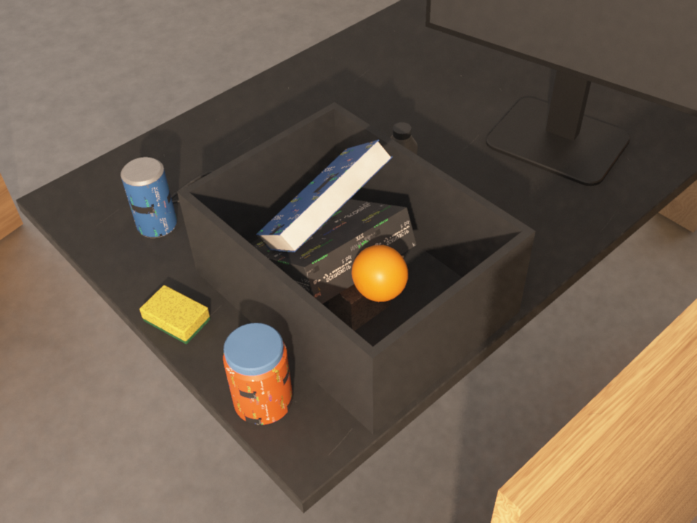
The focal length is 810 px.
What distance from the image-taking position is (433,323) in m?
1.017

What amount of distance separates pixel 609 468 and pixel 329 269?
49.7 centimetres

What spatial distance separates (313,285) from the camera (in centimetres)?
108.2

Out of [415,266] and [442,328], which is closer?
[442,328]

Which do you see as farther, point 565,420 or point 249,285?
point 565,420

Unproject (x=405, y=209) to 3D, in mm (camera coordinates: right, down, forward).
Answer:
(81, -74, 1165)

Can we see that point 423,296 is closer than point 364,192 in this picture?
Yes

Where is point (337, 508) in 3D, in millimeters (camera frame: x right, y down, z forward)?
(-27, 585, 1932)

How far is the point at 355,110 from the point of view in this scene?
1551 mm

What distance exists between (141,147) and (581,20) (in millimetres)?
794

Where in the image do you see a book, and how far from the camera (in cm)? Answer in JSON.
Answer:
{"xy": [323, 197], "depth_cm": 105.4}

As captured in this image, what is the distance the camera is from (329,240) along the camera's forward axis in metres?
1.130

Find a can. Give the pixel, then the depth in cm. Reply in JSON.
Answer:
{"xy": [149, 197], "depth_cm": 126.4}

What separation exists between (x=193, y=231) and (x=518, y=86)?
0.745 metres

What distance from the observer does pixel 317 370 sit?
1107 millimetres

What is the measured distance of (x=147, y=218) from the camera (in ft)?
4.250

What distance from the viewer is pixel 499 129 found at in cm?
148.3

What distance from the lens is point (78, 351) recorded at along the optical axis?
226.7 centimetres

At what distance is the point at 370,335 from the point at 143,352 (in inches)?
48.82
